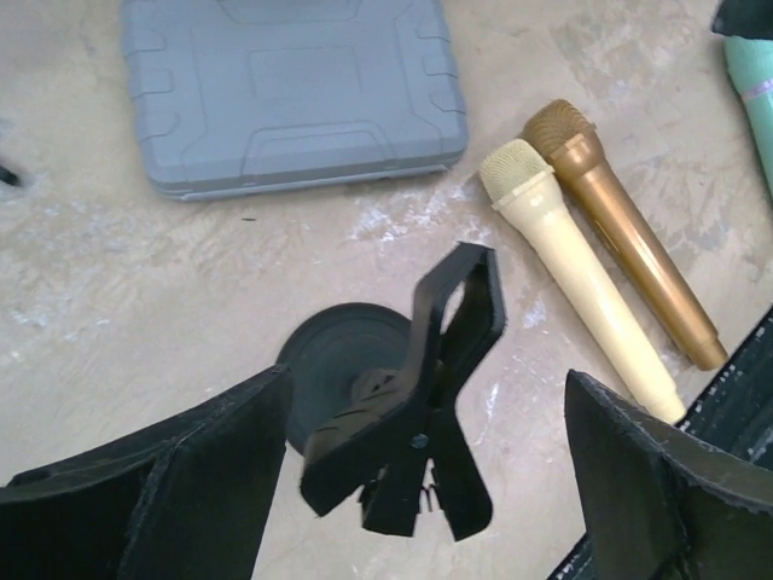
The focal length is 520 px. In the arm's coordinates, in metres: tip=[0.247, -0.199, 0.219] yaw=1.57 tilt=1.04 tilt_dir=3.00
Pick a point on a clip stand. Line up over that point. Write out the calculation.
Clip stand: pixel (354, 417)
Where the gripper would land: (429, 379)
Gap right in the picture ≈ -0.021 m
Gap up in the picture ≈ -0.010 m
Picture right, in the arm's axes = (cos(yaw), sin(yaw)) = (cos(1.57), sin(1.57)) = (0.001, 1.000)
Picture up, in the arm's axes = (-sin(yaw), cos(yaw)) = (-1.000, 0.001)
Move = gap right · picture right + gap up · picture up = -0.021 · (0.001, 1.000) + (-0.010) · (-1.000, 0.001) = (0.010, -0.021) m
Goal = tip + move = (0.247, -0.199) + (0.010, -0.021) = (0.257, -0.220) m
Length of the move = √(0.010² + (-0.021)²) = 0.023 m
Lined up to begin with (within 0.02 m)? 0.023 ≥ 0.02, so no
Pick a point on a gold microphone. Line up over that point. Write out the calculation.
Gold microphone: pixel (561, 135)
Where the gripper would land: (429, 379)
Gap right in the picture ≈ 0.122 m
Gap up in the picture ≈ 0.172 m
Picture right, in the arm's axes = (cos(yaw), sin(yaw)) = (cos(1.57), sin(1.57)) = (0.001, 1.000)
Picture up, in the arm's axes = (-sin(yaw), cos(yaw)) = (-1.000, 0.001)
Move = gap right · picture right + gap up · picture up = 0.122 · (0.001, 1.000) + 0.172 · (-1.000, 0.001) = (-0.172, 0.122) m
Goal = tip + move = (0.247, -0.199) + (-0.172, 0.122) = (0.075, -0.077) m
Length of the move = √((-0.172)² + 0.122²) = 0.211 m
Lined up to begin with (within 0.02 m)? 0.211 ≥ 0.02, so no
